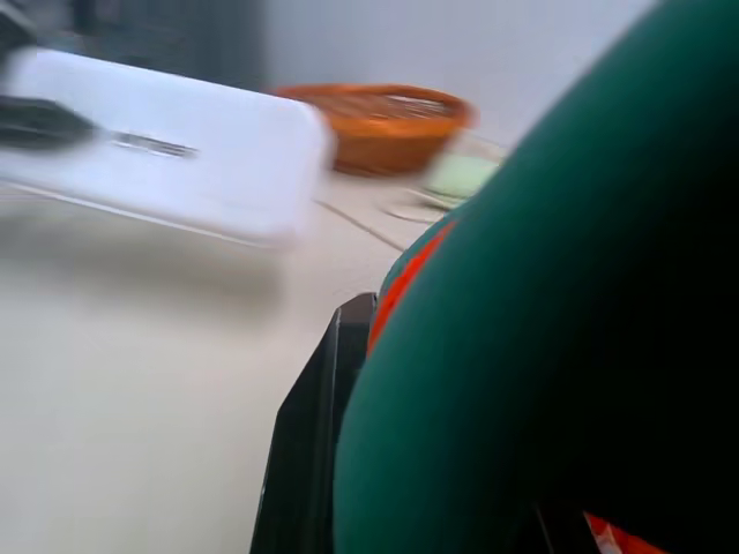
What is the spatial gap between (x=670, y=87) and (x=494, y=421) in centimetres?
4.2

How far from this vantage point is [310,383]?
0.231 feet

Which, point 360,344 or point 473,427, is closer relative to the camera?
point 473,427

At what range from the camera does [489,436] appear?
5.4cm

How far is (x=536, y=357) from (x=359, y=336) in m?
0.032

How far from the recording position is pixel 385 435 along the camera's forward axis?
57 millimetres

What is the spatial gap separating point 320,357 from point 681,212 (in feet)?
0.175

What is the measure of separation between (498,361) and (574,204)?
20mm

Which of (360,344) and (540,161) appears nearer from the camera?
(540,161)

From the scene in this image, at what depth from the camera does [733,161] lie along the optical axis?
0.049 metres

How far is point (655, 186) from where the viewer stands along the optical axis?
50 mm

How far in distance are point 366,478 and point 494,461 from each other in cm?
1.6

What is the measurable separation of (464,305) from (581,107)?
0.027 metres

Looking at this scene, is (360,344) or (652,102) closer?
(652,102)

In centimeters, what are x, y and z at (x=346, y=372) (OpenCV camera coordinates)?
(-0.3, 1.5, 7.1)

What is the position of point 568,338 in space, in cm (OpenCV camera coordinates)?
(2.4, 0.7, 5.4)

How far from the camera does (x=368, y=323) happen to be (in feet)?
0.267

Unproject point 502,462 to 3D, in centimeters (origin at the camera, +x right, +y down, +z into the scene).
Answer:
(1.7, 2.3, 5.5)

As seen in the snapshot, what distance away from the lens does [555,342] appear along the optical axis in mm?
54

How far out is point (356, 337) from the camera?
77 millimetres

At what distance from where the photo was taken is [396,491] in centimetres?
5.5
